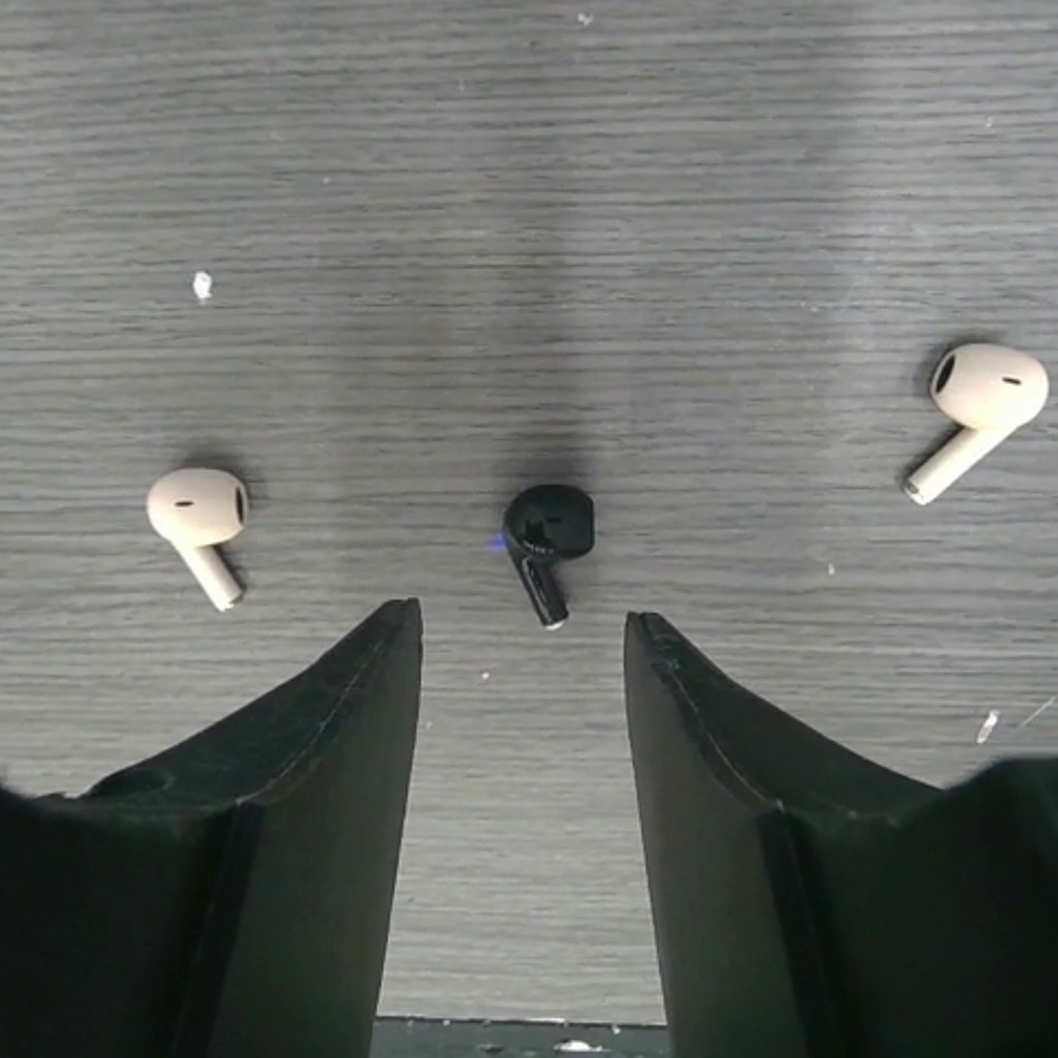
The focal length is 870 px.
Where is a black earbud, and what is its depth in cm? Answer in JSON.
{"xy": [545, 534], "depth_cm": 16.4}
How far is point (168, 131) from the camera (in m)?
0.149
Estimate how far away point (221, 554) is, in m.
0.179
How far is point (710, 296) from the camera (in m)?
0.156
